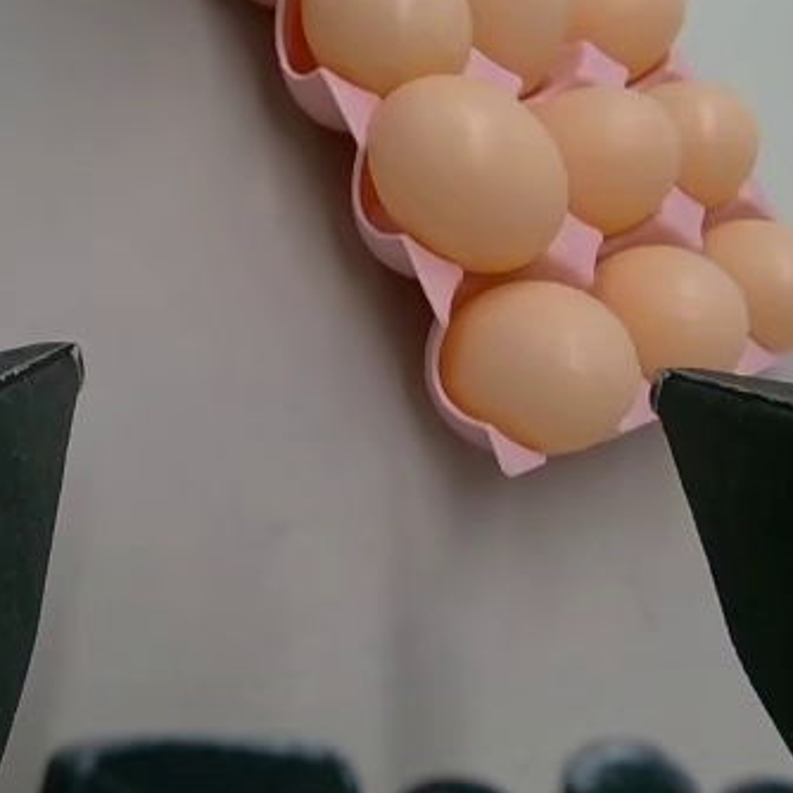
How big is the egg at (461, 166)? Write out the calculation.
True span ≈ 4.8 cm
Endpoints: (380, 105), (555, 236)
Apparent span = √((555 - 380)² + (236 - 105)²) = 219 px
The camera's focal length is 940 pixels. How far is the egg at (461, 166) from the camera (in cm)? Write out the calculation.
Distance = focal length · true span / apparent span = 940 · 4.8 / 219 = 20.6 cm
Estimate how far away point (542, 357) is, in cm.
19.4
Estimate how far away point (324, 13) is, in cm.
21.6
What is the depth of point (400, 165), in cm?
20.1
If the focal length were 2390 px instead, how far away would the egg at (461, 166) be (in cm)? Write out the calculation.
Distance = focal length · true span / apparent span = 2390 · 4.8 / 219 = 52.4 cm
